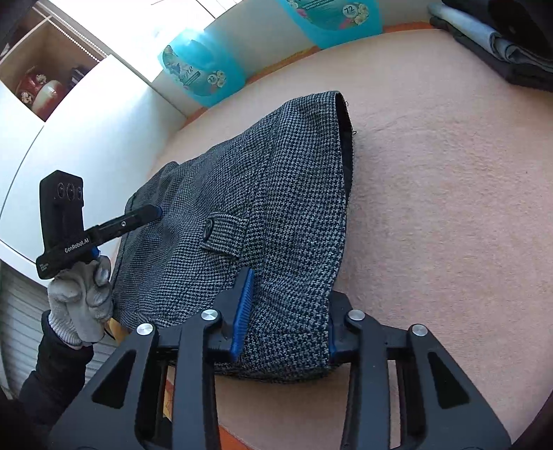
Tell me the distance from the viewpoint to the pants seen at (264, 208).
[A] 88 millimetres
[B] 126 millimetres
[B]
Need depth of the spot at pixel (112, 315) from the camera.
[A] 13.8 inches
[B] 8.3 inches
[B]
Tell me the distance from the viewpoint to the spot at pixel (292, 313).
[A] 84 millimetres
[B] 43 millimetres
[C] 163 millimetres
[A]
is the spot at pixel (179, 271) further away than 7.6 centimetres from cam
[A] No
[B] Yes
[B]
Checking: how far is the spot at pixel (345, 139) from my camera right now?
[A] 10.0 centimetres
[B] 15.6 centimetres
[B]
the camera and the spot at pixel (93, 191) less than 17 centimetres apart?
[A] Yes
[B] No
[B]
